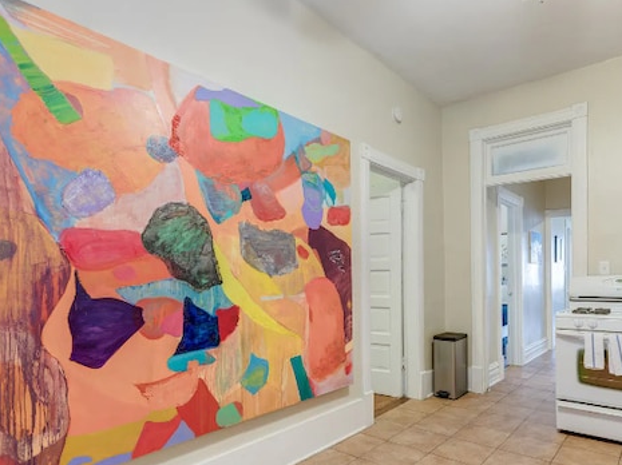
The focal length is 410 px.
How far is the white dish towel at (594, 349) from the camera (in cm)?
296.9
